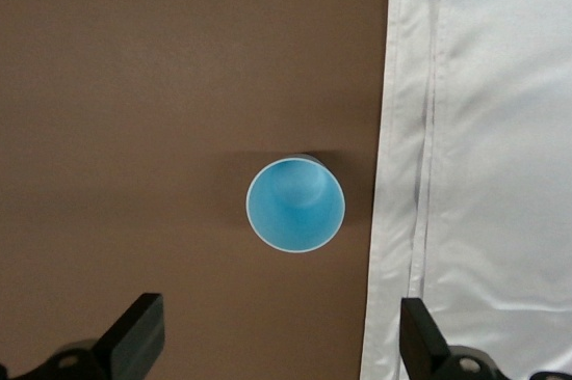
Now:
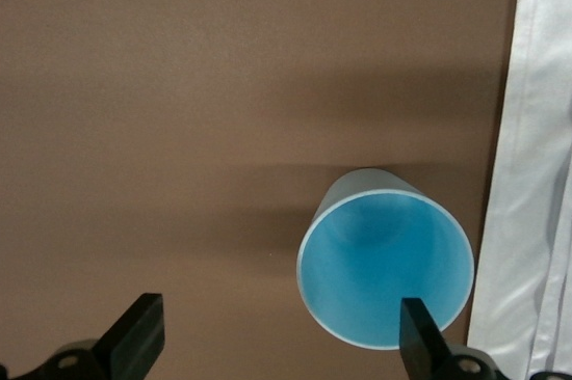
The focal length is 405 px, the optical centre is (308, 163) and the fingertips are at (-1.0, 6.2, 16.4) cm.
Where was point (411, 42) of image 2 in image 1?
[324, 72]
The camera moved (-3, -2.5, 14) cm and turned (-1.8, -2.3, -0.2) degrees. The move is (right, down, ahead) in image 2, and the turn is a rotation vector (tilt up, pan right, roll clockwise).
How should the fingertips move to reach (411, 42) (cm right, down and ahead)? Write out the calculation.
Match in image 1: (324, 72)
Lens distortion: small
Without the rotation = (324, 72) rotated by (1.8, 2.3, 0.2) degrees = (341, 58)
Parallax in x = 341 - 411 = -70 px
Pixels from centre = 341 - 308 = 33 px
Depth = (focal length * move right - pixels from centre * move ahead) / parallax = (405 * (-3) - 33 * 14) / (-70) = (-1215 - 462) / (-70) = -1677 / (-70) = 24.0 cm
Right of the camera ≈ 6.2 cm
Down from the camera ≈ -7.3 cm
Offset = (right, down, depth) - fingertips = (6.2, -7.3, 24.0) - (-1.0, 6.2, 16.4) = (7.2, -13.5, 7.6) cm
Is that point where the fingertips would close? no
